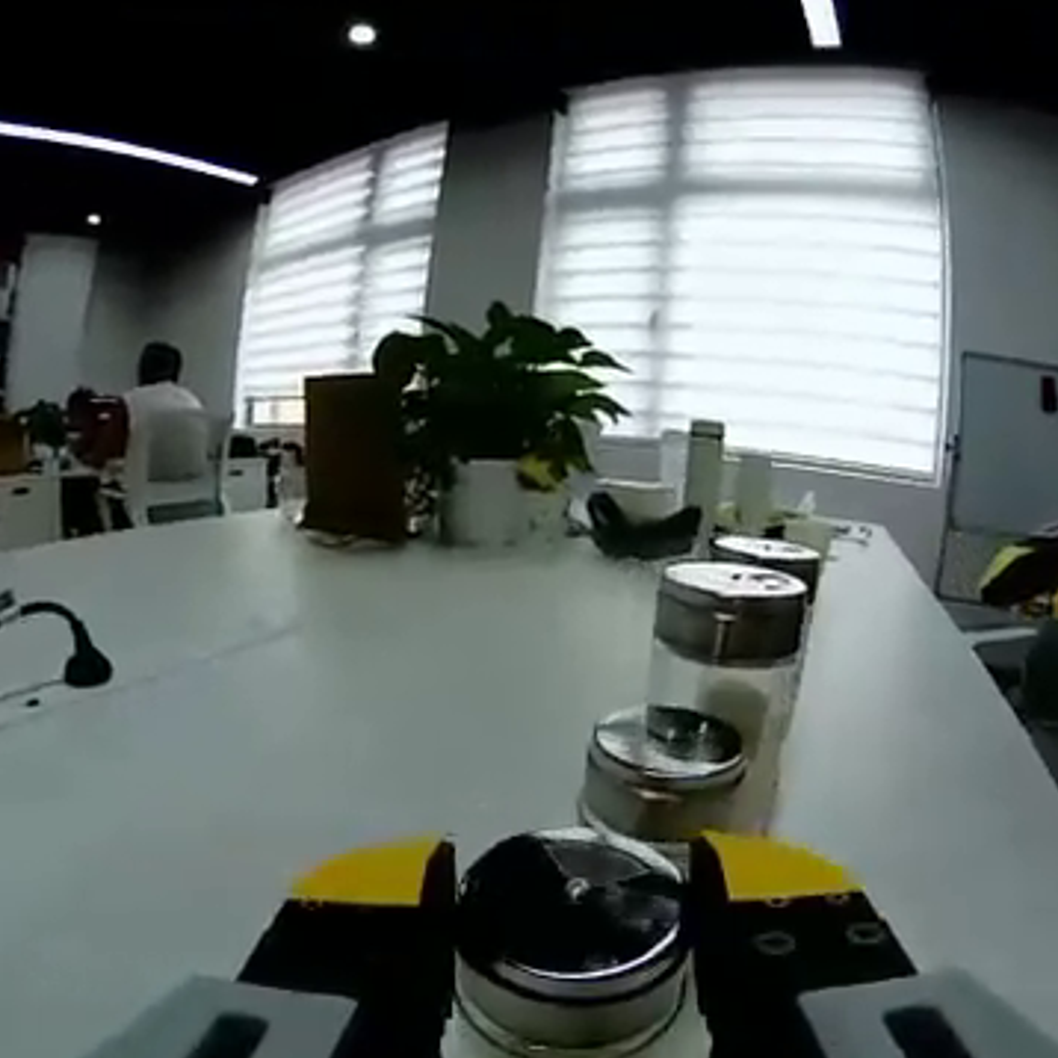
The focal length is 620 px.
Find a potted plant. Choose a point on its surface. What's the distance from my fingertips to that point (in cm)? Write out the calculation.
Where the fingertips would meet: at (567, 807), depth ≈ 12.4 cm
Potted plant: at (495, 400), depth ≈ 86.5 cm
Ahead = object depth - fingertip depth = 86.5 - 12.4 = 74.1 cm
Right of the fingertips ≈ -11.8 cm
Down from the fingertips ≈ -29.1 cm
Distance = √(ahead² + right² + down²) = √(74.1² + (-11.8)² + (-29.1)²) = 80.5 cm
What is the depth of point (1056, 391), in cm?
150.6
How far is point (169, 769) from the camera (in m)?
0.249
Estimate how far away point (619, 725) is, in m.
0.170
